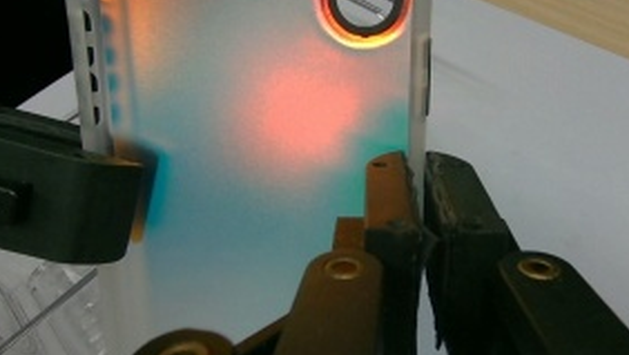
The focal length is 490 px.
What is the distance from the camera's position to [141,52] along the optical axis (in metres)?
0.14

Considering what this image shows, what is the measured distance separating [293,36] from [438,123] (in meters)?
0.19

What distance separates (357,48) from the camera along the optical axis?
0.409 ft

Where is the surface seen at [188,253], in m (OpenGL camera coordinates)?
(-0.039, -0.024, -0.160)

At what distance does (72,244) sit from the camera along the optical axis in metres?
0.14

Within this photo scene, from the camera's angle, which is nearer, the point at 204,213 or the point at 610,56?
the point at 204,213

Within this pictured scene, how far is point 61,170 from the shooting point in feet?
0.47

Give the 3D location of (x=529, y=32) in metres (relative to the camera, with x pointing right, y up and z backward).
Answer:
(0.155, 0.104, -0.329)

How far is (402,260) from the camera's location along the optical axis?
7.6cm

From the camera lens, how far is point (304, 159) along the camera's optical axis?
0.14 m

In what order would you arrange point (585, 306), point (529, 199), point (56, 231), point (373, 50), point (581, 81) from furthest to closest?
point (581, 81) > point (529, 199) > point (56, 231) > point (373, 50) > point (585, 306)

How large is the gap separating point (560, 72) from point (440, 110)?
8.6 cm

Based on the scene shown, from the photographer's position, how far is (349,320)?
0.200 feet

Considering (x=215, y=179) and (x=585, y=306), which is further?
(x=215, y=179)

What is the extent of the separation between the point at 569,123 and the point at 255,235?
222 millimetres

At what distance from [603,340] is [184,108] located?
121mm

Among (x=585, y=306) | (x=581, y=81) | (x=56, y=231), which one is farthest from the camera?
(x=581, y=81)

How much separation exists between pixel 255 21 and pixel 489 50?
9.70 inches

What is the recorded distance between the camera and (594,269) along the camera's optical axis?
230mm

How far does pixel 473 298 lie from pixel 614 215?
21.5 centimetres

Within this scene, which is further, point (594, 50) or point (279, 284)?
point (594, 50)

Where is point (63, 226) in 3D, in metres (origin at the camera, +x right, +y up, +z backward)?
(-0.069, -0.014, -0.145)

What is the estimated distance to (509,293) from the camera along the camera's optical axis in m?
0.07
